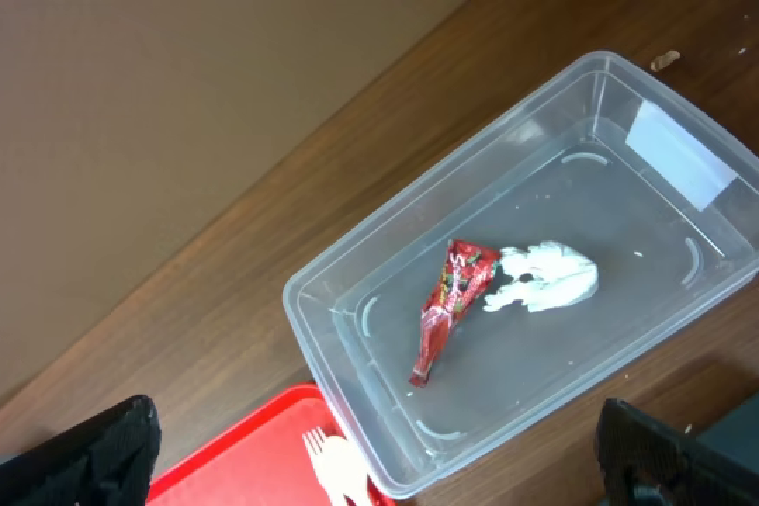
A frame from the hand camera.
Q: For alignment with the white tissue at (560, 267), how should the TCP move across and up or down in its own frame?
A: 14.6 cm right / 9.3 cm down
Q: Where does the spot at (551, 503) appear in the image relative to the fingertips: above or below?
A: below
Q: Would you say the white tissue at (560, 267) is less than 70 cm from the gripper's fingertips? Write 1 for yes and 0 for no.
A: 1
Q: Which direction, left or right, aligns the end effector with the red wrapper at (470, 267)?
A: right
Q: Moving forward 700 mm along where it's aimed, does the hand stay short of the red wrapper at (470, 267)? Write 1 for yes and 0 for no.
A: 0
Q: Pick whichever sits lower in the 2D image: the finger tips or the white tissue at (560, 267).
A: the finger tips
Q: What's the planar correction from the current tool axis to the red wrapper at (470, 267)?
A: 8.0 cm right / 10.9 cm down
